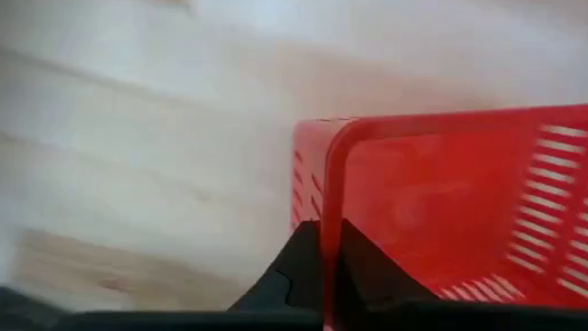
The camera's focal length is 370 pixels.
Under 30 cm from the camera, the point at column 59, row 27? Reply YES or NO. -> YES
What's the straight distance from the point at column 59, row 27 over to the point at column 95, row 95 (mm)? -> 40
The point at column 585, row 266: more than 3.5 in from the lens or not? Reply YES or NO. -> YES
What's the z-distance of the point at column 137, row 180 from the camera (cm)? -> 21.6
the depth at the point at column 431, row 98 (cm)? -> 21.1
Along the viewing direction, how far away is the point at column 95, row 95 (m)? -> 0.205
